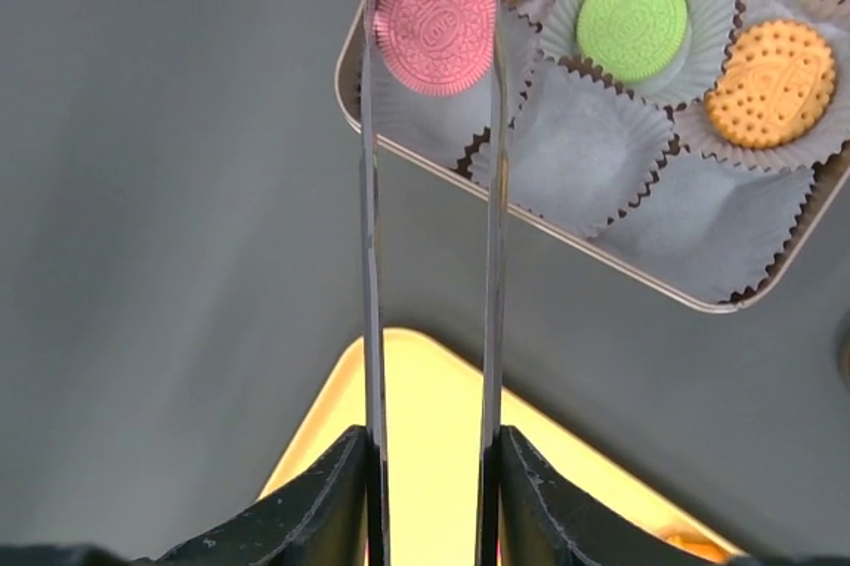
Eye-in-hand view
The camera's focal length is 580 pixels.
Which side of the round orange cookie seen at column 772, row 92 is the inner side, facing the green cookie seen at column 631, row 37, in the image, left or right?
left
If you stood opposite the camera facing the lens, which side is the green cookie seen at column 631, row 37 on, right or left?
left
